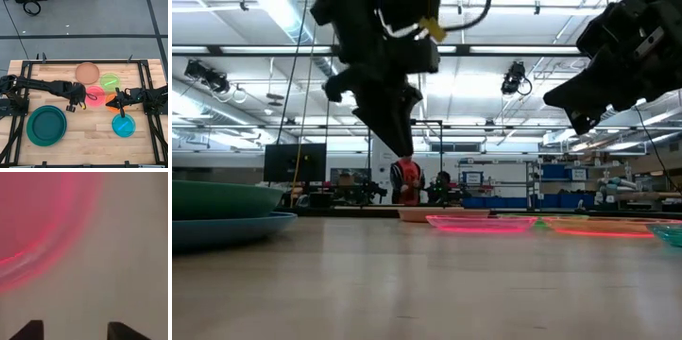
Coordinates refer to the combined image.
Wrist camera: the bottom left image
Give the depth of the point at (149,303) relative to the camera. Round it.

20 cm

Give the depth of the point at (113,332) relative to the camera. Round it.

10 cm

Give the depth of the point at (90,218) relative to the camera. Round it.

20 cm

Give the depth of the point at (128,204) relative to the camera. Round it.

20 cm

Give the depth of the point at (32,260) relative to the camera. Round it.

21 cm

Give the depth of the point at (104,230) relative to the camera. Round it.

20 cm

